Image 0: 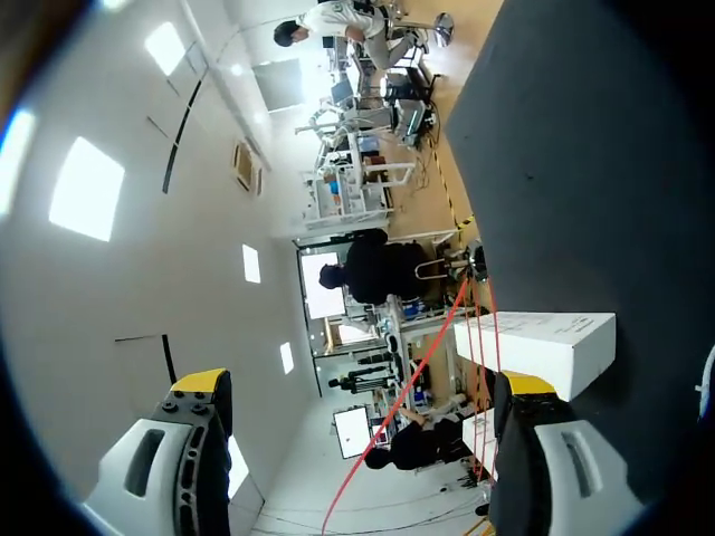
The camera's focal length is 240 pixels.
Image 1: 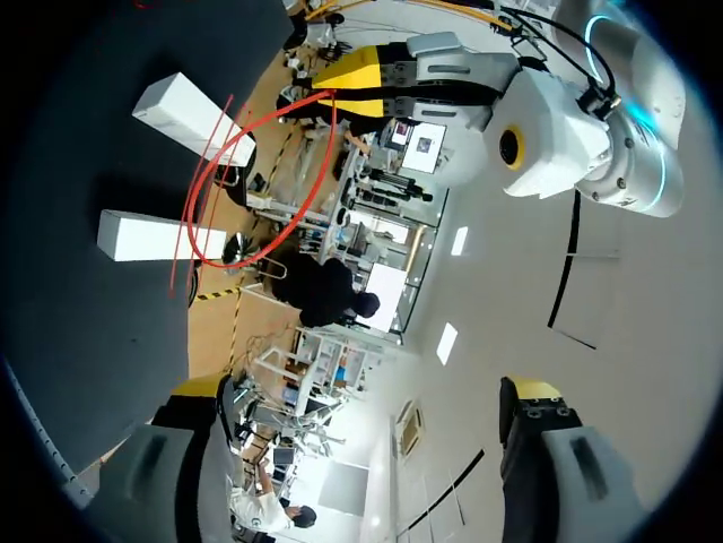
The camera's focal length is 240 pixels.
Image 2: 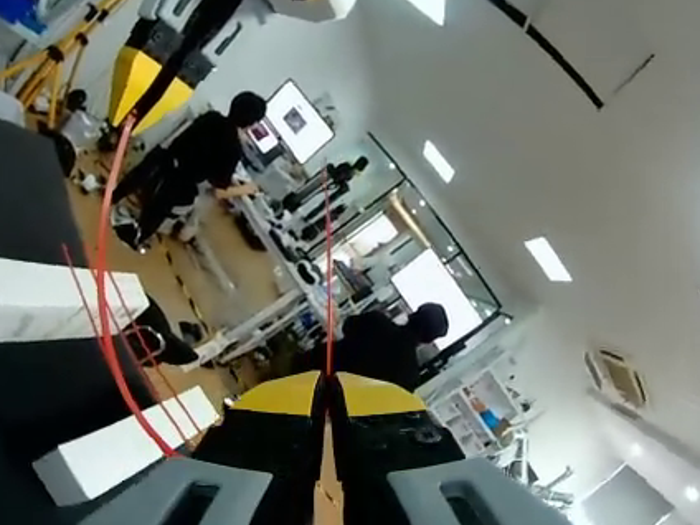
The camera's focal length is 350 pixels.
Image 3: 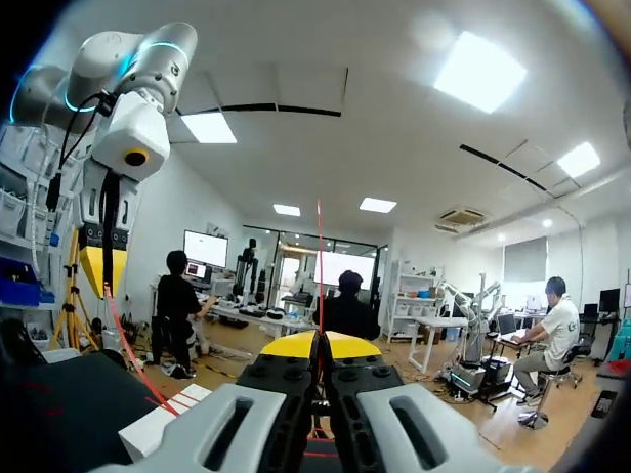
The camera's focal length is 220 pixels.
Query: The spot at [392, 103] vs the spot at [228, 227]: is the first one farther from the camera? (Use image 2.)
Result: yep
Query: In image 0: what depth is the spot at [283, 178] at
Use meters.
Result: Depth: 4.79 meters.
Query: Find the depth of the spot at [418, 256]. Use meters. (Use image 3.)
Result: 4.63 meters, roughly.
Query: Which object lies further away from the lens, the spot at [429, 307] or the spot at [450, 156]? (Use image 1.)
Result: the spot at [429, 307]
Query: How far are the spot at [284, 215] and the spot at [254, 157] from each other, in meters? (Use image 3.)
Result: Looks like 2.49 meters.
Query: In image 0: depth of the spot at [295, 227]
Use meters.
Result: The camera is 4.80 meters from the spot at [295, 227].
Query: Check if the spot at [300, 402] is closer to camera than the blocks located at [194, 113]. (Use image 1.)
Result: nope
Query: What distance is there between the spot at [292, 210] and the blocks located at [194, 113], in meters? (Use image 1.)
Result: It's about 1.80 meters.
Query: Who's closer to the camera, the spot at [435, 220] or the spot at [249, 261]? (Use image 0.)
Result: the spot at [435, 220]
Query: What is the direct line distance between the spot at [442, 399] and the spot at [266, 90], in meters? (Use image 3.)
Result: Roughly 3.47 meters.
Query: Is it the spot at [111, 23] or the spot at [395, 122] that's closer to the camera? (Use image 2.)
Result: That's the spot at [111, 23].
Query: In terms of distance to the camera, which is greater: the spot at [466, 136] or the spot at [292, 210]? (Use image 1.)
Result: The spot at [466, 136] is further away.
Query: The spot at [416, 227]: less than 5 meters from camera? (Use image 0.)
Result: yep
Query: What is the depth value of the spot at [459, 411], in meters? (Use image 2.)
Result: About 4.25 meters.
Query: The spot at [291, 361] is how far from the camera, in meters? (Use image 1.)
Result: Roughly 4.53 meters from the viewpoint.
